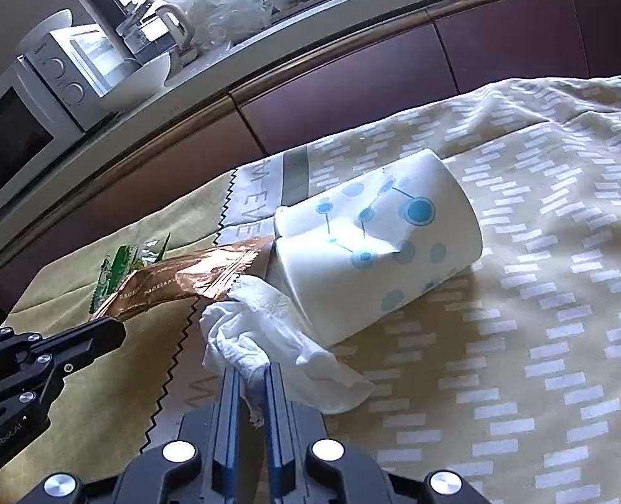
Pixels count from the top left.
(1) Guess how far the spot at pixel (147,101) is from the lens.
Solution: about 59.2 centimetres
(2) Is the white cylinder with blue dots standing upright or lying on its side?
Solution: It is lying on its side.
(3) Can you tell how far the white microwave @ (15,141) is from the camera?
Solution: about 66.1 centimetres
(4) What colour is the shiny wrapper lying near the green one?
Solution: Copper brown
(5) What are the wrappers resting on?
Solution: A patterned cloth
